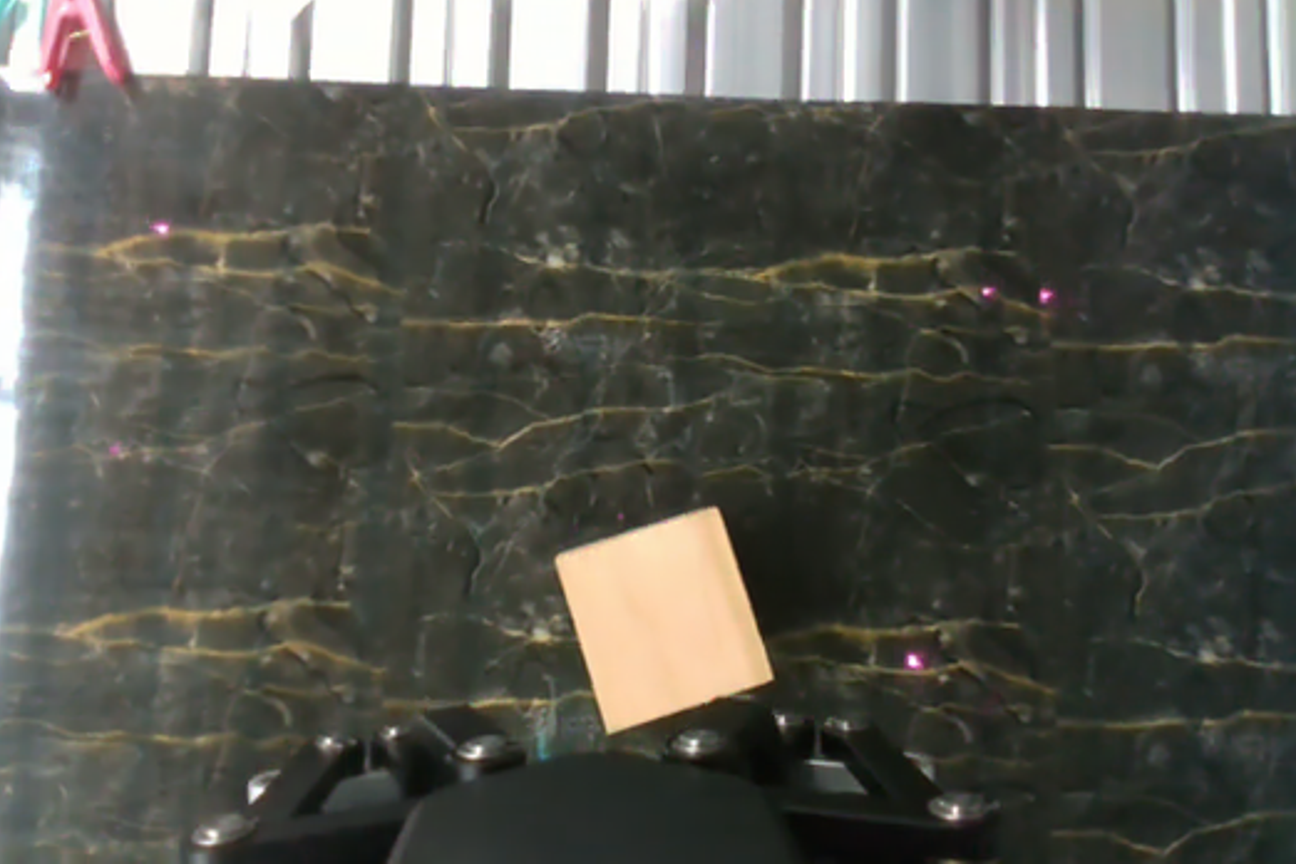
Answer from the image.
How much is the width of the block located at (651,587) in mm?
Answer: Roughly 58 millimetres.
